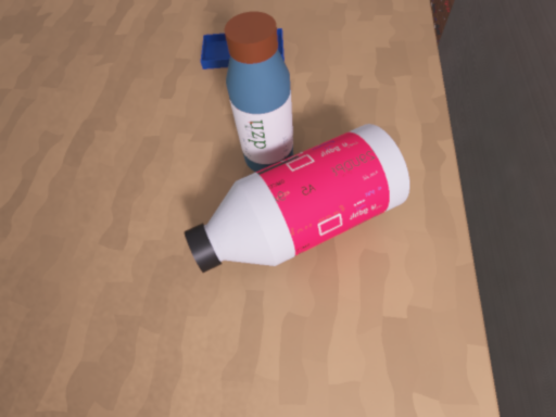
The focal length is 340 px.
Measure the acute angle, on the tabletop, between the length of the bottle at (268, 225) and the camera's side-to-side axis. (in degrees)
~26 degrees
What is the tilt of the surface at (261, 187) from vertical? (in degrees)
~80 degrees
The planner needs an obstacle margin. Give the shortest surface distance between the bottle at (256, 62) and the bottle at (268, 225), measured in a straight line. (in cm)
~2 cm
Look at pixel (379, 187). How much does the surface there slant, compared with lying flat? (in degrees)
~51 degrees
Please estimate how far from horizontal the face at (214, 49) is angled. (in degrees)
~0 degrees
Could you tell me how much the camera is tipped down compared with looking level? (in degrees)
~61 degrees
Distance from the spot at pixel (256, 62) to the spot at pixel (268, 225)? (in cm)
~10 cm
